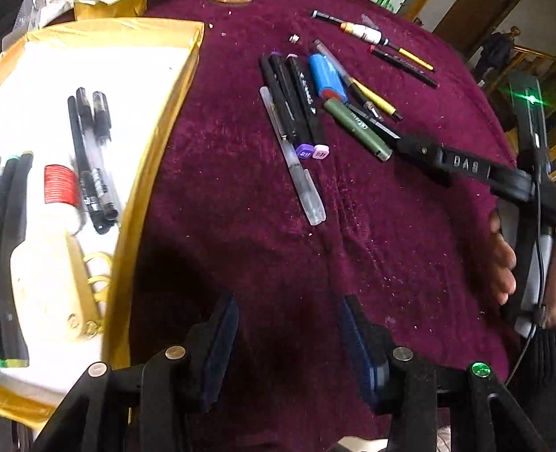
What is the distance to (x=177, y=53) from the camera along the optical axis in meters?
0.226

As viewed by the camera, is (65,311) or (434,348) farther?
(434,348)

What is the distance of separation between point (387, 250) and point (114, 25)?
342 millimetres

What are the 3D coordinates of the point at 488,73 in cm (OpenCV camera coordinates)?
(247.9, -183.5, 212.7)

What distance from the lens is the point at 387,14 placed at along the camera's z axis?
0.540 metres

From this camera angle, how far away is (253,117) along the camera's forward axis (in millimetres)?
224

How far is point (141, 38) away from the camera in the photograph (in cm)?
20.6

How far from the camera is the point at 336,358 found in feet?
0.518

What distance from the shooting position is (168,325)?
140 millimetres

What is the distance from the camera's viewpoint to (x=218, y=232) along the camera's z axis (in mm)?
172

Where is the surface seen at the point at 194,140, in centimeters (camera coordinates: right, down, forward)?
(-6.5, -6.6, 19.7)

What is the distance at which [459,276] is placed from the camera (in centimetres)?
21.8

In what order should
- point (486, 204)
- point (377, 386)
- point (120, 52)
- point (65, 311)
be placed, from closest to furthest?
point (377, 386) → point (65, 311) → point (120, 52) → point (486, 204)

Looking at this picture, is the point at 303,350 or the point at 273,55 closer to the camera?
the point at 303,350

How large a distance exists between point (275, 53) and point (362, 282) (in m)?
0.249

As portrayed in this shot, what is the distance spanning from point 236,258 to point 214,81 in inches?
6.89

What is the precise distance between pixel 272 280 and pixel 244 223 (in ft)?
0.137

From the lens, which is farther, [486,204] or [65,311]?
[486,204]

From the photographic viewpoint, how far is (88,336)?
0.336ft

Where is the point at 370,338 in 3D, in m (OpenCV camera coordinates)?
(0.031, 0.038, 0.083)

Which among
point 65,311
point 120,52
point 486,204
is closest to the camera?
point 65,311

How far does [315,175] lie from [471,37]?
501.0 centimetres

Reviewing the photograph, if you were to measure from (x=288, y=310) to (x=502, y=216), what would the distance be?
0.195 meters
